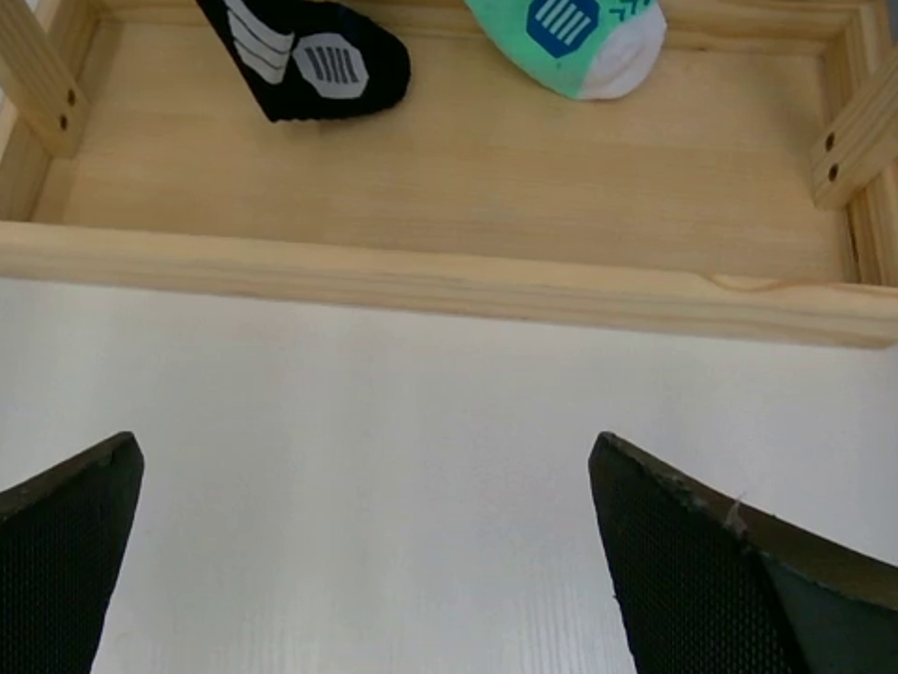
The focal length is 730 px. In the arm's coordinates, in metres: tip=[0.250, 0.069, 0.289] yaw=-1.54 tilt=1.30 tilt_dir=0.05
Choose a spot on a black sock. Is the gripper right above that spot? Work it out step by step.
Black sock: at (312, 60)
Going straight down, the gripper lands at: (402, 593)
Offset right in the image: about -0.051 m
Offset up in the image: about 0.316 m
Image right, in the arm's axes = (cos(yaw), sin(yaw)) = (cos(-1.54), sin(-1.54)) = (0.031, -1.000)
Image up, in the arm's axes = (-sin(yaw), cos(yaw)) = (1.000, 0.031)
Move = offset right * image right + offset up * image up = -0.051 * (0.031, -1.000) + 0.316 * (1.000, 0.031) = (0.314, 0.061) m
Goal = tip + move = (0.250, 0.069) + (0.314, 0.061) = (0.564, 0.130) m
Length of the move = sqrt(0.314^2 + 0.061^2) = 0.320 m
Lined up (within 0.02 m)? 0.320 >= 0.02, so no
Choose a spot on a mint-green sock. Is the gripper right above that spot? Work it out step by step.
Mint-green sock: at (577, 23)
Going straight down, the gripper lands at: (402, 593)
Offset right in the image: about 0.122 m
Offset up in the image: about 0.349 m
Image right, in the arm's axes = (cos(yaw), sin(yaw)) = (cos(-1.54), sin(-1.54)) = (0.031, -1.000)
Image up, in the arm's axes = (-sin(yaw), cos(yaw)) = (1.000, 0.031)
Move = offset right * image right + offset up * image up = 0.122 * (0.031, -1.000) + 0.349 * (1.000, 0.031) = (0.353, -0.111) m
Goal = tip + move = (0.250, 0.069) + (0.353, -0.111) = (0.603, -0.042) m
Length of the move = sqrt(0.353^2 + (-0.111)^2) = 0.370 m
Lined up (within 0.02 m)? 0.370 >= 0.02, so no
